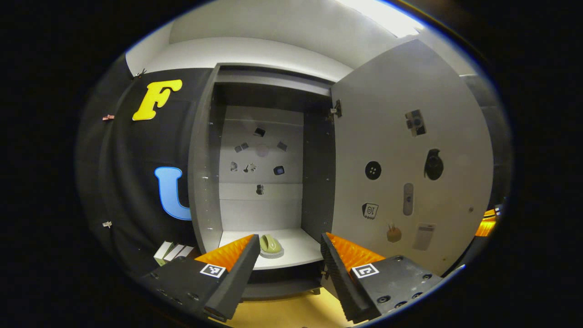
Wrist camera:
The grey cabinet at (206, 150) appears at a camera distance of 13.6 inches.
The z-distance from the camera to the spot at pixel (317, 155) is 20.6 inches.
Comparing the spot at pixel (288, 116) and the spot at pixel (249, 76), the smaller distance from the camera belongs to the spot at pixel (249, 76).
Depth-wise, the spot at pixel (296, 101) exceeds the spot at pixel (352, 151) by 7.3 inches.
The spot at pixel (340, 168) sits 14.3 inches from the camera.
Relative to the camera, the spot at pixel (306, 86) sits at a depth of 15.6 inches.
